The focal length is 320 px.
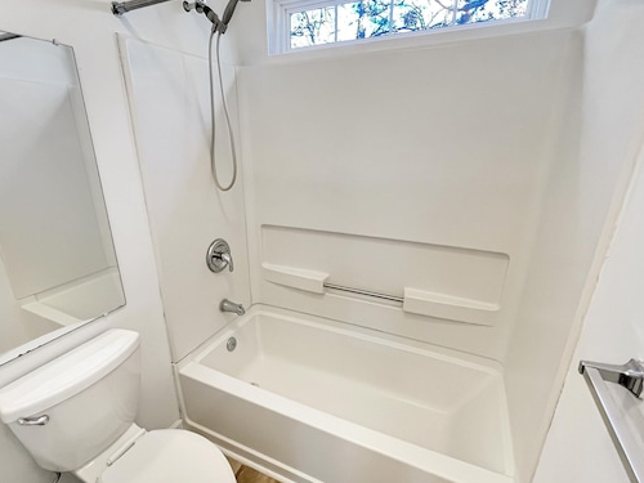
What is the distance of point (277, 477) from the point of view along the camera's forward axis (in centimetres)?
149

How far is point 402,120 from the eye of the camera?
5.07ft

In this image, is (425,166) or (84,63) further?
(425,166)

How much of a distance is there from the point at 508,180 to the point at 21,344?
6.38 ft

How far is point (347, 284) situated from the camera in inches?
74.6

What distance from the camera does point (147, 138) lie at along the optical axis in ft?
4.14

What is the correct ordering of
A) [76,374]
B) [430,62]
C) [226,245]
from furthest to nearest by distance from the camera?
[226,245] > [430,62] > [76,374]

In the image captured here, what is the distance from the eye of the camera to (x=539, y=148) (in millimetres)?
1389

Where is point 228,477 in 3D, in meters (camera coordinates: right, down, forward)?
(-0.33, 0.81, 1.05)

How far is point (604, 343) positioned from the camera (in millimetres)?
708

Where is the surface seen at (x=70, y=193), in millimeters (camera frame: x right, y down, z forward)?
(-931, -174, 1129)

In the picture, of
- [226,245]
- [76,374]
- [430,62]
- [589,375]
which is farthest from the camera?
[226,245]

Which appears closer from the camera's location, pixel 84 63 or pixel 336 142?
pixel 84 63

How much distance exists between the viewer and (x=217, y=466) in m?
1.08

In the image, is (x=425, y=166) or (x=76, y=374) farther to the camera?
(x=425, y=166)

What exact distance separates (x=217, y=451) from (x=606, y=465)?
3.66 feet

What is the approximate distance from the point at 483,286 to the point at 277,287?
1.18 meters

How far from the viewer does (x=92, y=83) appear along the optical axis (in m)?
1.09

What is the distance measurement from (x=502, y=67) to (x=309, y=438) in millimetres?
1713

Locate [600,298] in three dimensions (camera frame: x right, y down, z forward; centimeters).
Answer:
(62, 13, 75)

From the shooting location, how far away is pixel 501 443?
4.19 feet

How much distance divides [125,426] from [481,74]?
1999mm

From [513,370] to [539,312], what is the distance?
0.40 metres
